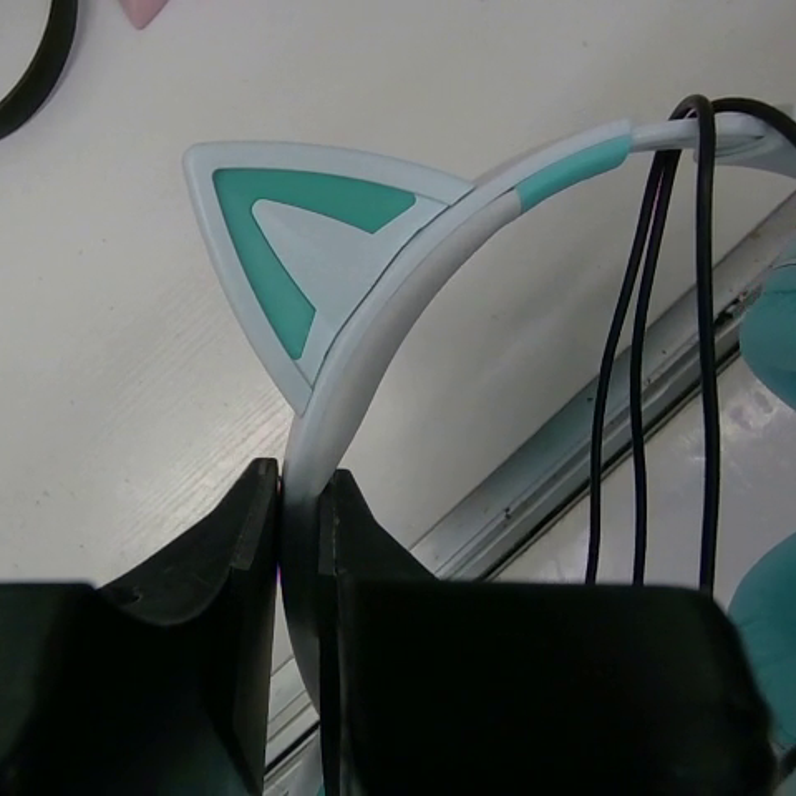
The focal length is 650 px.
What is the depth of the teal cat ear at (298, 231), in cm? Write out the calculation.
Physical span ≈ 4.0 cm
Opposite edges: (191, 151), (371, 287)
Span in pixels = √((371 - 191)² + (287 - 151)²) = 226 px
Distance = focal length · physical span / span in pixels = 650 · 4.0 / 226 = 11.5 cm
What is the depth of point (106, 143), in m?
0.388
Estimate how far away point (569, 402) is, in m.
0.363
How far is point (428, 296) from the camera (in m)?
0.123
